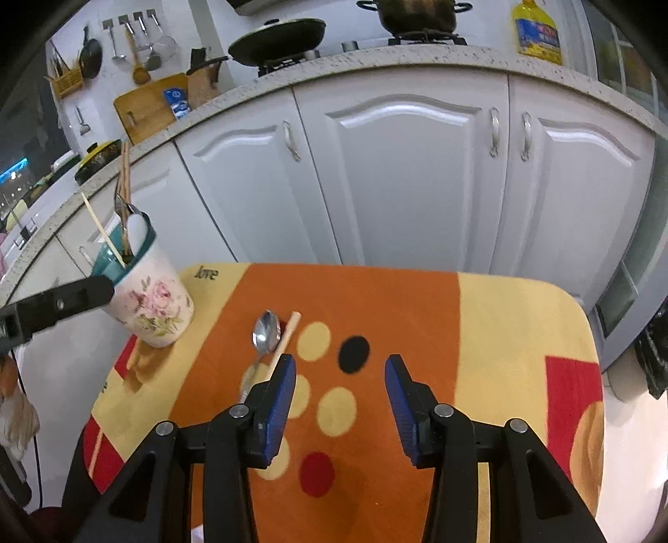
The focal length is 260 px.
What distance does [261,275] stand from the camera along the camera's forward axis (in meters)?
0.319

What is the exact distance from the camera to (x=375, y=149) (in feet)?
1.599

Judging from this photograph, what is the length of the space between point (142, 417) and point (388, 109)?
0.639m

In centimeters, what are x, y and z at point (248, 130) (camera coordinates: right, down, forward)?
(-22.0, -41.7, 52.5)

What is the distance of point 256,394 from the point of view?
9.0 cm

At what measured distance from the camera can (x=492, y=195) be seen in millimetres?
465

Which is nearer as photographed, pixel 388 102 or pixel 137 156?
pixel 388 102

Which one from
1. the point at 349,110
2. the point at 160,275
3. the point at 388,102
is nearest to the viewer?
the point at 160,275

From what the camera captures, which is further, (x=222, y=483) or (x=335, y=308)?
(x=335, y=308)

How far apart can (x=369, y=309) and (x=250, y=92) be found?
1.794ft

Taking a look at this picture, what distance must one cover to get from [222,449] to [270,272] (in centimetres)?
27.4

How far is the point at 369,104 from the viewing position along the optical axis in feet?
1.343

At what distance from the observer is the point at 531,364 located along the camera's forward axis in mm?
165

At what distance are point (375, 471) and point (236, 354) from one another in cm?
17.3

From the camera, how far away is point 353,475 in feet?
0.490

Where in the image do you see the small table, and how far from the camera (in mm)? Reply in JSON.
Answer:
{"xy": [522, 318], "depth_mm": 195}

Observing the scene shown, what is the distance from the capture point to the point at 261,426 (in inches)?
2.85

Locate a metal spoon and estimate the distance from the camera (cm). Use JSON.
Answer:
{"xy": [263, 334], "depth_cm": 24.2}

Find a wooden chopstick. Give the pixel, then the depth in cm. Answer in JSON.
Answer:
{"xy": [285, 334], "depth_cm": 24.2}

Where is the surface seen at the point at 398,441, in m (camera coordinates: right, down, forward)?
(0.045, 0.104, 0.160)
